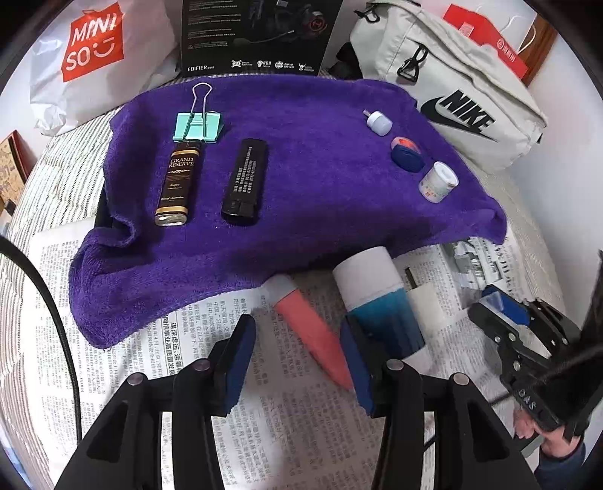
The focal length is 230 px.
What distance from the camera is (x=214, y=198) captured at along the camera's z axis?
0.489 feet

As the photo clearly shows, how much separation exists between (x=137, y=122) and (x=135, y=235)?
12.4cm

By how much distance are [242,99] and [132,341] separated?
0.237 meters

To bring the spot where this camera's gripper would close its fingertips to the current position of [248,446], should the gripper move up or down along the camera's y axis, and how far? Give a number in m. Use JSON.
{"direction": "down", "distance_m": 0.066}

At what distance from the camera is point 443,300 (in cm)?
15.8

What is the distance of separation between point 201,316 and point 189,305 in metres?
0.010

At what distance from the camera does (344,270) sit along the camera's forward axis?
0.118m

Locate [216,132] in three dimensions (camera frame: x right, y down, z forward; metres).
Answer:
(-0.069, -0.110, 0.166)

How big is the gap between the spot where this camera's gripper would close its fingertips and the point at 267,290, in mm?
26

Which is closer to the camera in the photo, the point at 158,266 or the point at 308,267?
the point at 158,266

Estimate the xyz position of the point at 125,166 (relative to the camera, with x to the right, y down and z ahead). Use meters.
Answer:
(-0.124, -0.069, 0.122)

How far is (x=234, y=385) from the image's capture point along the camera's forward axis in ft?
0.249

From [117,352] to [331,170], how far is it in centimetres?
20.5

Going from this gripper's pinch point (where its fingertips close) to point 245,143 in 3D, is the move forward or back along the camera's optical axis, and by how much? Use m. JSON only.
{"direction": "forward", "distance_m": 0.032}

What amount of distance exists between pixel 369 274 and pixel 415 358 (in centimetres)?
5.1

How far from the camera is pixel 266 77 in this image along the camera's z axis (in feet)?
0.610

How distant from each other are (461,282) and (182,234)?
0.227 meters

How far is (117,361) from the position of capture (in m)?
0.098

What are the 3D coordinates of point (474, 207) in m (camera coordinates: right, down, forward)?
(0.183, -0.056, 0.184)

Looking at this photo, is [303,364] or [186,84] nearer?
[303,364]

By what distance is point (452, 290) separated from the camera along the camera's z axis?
0.538 feet

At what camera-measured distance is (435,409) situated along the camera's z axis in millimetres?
61

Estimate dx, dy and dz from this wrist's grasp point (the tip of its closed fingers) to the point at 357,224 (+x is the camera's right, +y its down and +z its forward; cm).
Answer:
(4.4, -6.2, 3.3)

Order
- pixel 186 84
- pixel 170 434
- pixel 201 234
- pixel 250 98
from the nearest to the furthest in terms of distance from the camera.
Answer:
pixel 170 434
pixel 201 234
pixel 186 84
pixel 250 98

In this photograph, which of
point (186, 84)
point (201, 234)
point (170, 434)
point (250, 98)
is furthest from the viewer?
point (250, 98)

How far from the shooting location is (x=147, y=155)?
149 millimetres

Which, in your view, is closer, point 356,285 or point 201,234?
point 356,285
